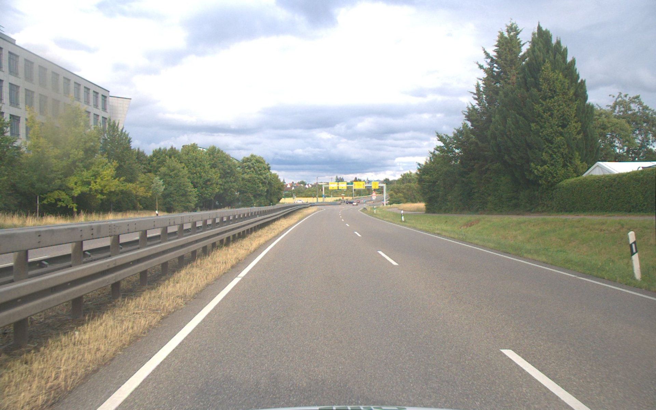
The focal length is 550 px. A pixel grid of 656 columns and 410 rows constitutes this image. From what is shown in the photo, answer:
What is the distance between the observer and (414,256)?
16.0 meters

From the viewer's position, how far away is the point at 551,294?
9.36 meters

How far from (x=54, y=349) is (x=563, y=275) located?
9.97m

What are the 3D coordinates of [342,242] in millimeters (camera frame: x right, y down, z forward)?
(356, 1504, 21545)

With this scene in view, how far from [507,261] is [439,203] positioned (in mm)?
49703

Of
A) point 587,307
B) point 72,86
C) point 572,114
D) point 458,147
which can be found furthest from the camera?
point 72,86

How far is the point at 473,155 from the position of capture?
5204cm

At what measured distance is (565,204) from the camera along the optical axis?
34.9 m

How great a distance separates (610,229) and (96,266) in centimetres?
1890

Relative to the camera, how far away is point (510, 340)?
622 cm

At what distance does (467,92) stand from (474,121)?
3.17 metres

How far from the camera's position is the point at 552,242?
2207 cm

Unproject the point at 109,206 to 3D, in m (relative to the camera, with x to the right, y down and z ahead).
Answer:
(-25.40, 0.48, 62.63)

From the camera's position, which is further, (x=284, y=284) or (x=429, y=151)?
(x=429, y=151)

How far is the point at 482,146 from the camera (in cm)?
4723

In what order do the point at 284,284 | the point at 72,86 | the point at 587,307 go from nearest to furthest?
the point at 587,307 < the point at 284,284 < the point at 72,86

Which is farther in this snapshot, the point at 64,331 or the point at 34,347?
the point at 64,331

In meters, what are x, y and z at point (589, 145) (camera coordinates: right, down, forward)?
(17.17, -3.58, 37.05)

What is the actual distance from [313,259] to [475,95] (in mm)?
39653

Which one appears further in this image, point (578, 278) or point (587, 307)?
point (578, 278)

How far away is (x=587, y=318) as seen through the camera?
7.38 metres

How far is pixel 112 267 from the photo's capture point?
272 inches

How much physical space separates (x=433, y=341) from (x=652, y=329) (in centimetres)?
290
